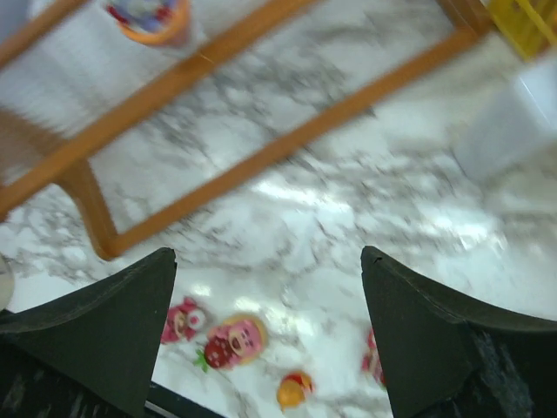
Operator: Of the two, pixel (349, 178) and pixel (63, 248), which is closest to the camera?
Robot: Closer: pixel (349, 178)
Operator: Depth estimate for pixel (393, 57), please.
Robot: It's roughly 375 millimetres from the lens.
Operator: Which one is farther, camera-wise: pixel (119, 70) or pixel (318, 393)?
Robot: Probably pixel (119, 70).
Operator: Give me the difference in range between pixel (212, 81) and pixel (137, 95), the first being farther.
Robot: About 161 millimetres.
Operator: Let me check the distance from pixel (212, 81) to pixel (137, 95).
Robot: It's about 179 millimetres.
